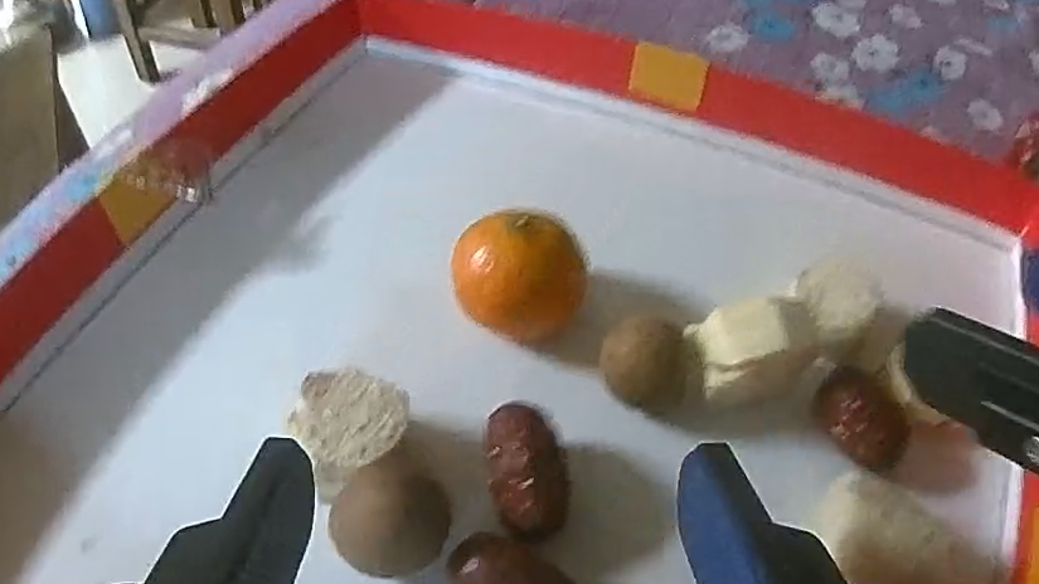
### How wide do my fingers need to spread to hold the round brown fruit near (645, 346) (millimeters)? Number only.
20

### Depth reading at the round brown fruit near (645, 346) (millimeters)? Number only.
169

